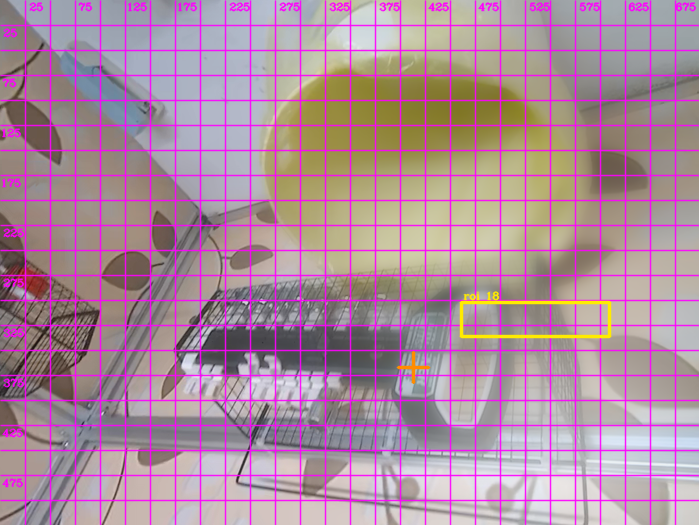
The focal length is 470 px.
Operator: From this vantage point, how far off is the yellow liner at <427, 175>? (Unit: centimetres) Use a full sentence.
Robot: Along the camera's viewing axis, the yellow liner at <427, 175> is 55.4 centimeters out.
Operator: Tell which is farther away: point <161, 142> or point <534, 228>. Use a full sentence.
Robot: As for point <161, 142> and point <534, 228>, the farther away is point <161, 142>.
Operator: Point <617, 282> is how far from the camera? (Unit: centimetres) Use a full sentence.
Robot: Relative to the camera, point <617, 282> sits at a depth of 48.0 centimeters.
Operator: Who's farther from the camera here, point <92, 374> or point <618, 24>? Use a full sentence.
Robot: In terms of distance to the camera, between point <92, 374> and point <618, 24> the larger belongs to point <92, 374>.
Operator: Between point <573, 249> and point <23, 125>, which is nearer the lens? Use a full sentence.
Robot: Of point <23, 125> and point <573, 249>, the shallower in depth is point <573, 249>.
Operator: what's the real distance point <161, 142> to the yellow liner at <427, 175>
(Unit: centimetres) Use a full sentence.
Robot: Measured point to point, point <161, 142> and the yellow liner at <427, 175> are 51.0 centimeters apart.
